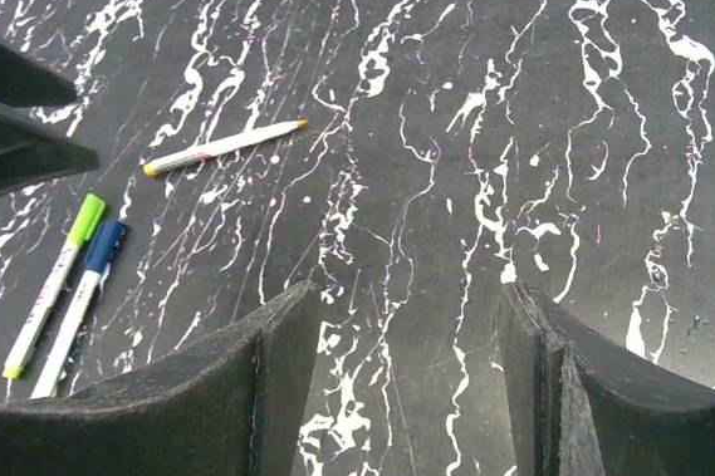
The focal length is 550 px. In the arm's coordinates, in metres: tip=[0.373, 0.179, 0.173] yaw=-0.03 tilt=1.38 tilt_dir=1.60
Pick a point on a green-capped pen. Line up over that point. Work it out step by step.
Green-capped pen: pixel (88, 217)
Going straight down, the gripper lands at: (508, 400)
Error right in the picture ~ -0.310 m
Error up in the picture ~ 0.152 m
Picture right, in the arm's axes = (cos(yaw), sin(yaw)) = (cos(-0.03), sin(-0.03)) = (1.000, -0.030)
Picture up, in the arm's axes = (-sin(yaw), cos(yaw)) = (0.030, 1.000)
Move = error right * picture right + error up * picture up = -0.310 * (1.000, -0.030) + 0.152 * (0.030, 1.000) = (-0.305, 0.161) m
Target = tip + move = (0.373, 0.179) + (-0.305, 0.161) = (0.068, 0.340) m
Distance to move = sqrt((-0.305)**2 + 0.161**2) = 0.345 m
Lined up already (within 0.02 m)? 0.345 >= 0.02, so no
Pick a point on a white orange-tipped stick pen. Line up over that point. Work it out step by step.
White orange-tipped stick pen: pixel (251, 137)
Going straight down, the gripper lands at: (508, 400)
Error right in the picture ~ -0.176 m
Error up in the picture ~ 0.199 m
Picture right, in the arm's axes = (cos(yaw), sin(yaw)) = (cos(-0.03), sin(-0.03)) = (1.000, -0.030)
Picture up, in the arm's axes = (-sin(yaw), cos(yaw)) = (0.030, 1.000)
Move = error right * picture right + error up * picture up = -0.176 * (1.000, -0.030) + 0.199 * (0.030, 1.000) = (-0.170, 0.204) m
Target = tip + move = (0.373, 0.179) + (-0.170, 0.204) = (0.203, 0.383) m
Distance to move = sqrt((-0.170)**2 + 0.204**2) = 0.266 m
Lined up already (within 0.02 m)? 0.266 >= 0.02, so no
